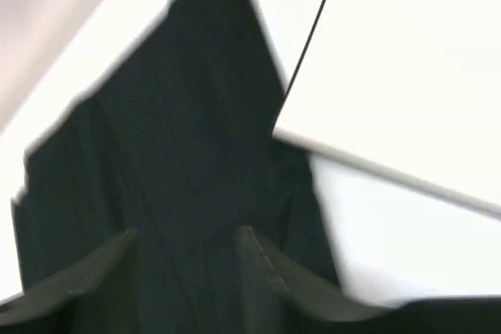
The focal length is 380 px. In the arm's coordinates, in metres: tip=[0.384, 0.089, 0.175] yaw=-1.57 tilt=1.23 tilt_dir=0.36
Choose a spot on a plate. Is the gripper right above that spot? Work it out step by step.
Plate: pixel (411, 78)
Spot straight below the gripper: (347, 246)
Offset right in the image ≈ 0.052 m
Offset up in the image ≈ 0.102 m
Image right, in the arm's axes = (cos(yaw), sin(yaw)) = (cos(-1.57), sin(-1.57)) = (0.001, -1.000)
Image up, in the arm's axes = (-sin(yaw), cos(yaw)) = (1.000, 0.001)
Move = offset right × image right + offset up × image up = 0.052 × (0.001, -1.000) + 0.102 × (1.000, 0.001) = (0.102, -0.052) m
New position = tip + move = (0.384, 0.089) + (0.102, -0.052) = (0.486, 0.037) m
Distance to move = √(0.102² + (-0.052)²) = 0.114 m
Lined up (within 0.02 m)? 0.114 ≥ 0.02, so no
